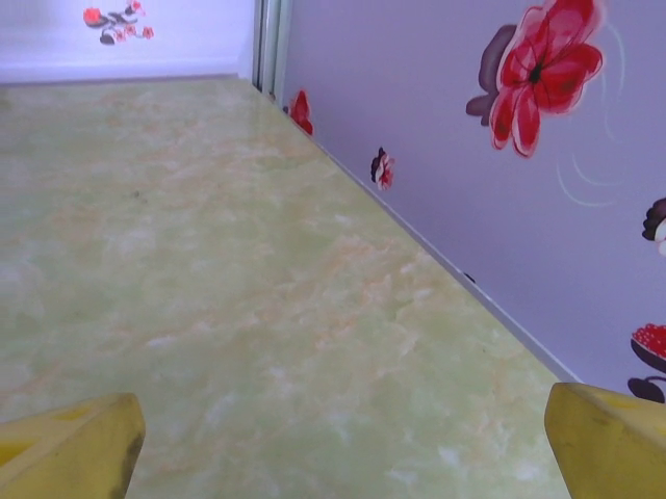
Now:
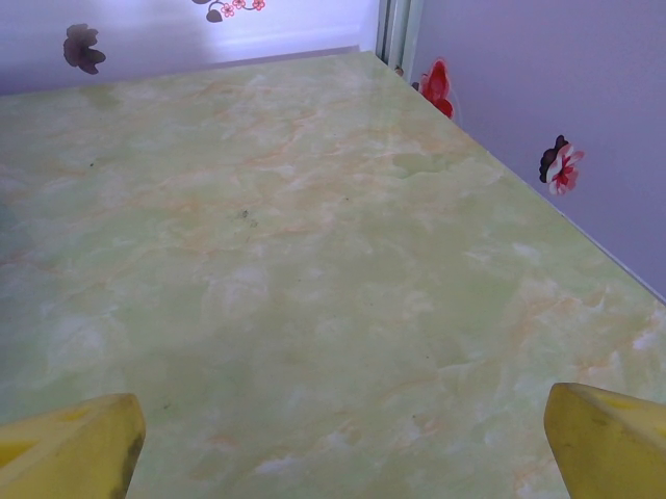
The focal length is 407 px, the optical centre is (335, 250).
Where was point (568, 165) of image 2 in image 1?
[387, 169]
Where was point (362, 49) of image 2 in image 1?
[240, 77]
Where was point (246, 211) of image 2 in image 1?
[137, 192]
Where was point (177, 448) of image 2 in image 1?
[87, 336]
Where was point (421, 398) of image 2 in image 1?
[261, 302]
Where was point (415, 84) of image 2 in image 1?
[285, 108]
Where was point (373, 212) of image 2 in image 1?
[237, 194]
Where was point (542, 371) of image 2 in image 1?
[341, 285]
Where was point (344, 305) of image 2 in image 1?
[212, 251]
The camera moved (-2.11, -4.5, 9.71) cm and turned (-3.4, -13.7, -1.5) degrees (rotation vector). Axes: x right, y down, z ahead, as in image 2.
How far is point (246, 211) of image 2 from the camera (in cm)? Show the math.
Same point in image 1: (137, 192)
Lens distortion: small
With the camera's turn undone = (137, 192) rotated by (3.4, 13.7, 1.5) degrees = (247, 169)
Disparity in y = 169 - 211 = -42 px
Pixels from centre = 169 - 250 = -81 px
Depth = (focal length * move down - pixels from centre * move ahead) / disparity = (407 * (-4.5) - (-81) * 9.71) / (-42) = (-1831.5 - (-786.51)) / (-42) = -1044.99 / (-42) = 24.9 cm
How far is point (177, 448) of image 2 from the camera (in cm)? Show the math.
Same point in image 1: (87, 336)
Lens distortion: small
With the camera's turn undone = (87, 336) rotated by (3.4, 13.7, 1.5) degrees = (206, 299)
Disparity in y = 299 - 448 = -149 px
Pixels from centre = 299 - 250 = 49 px
Depth = (focal length * move down - pixels from centre * move ahead) / disparity = (407 * (-4.5) - 49 * 9.71) / (-149) = (-1831.5 - 475.79) / (-149) = -2307.29 / (-149) = 15.5 cm
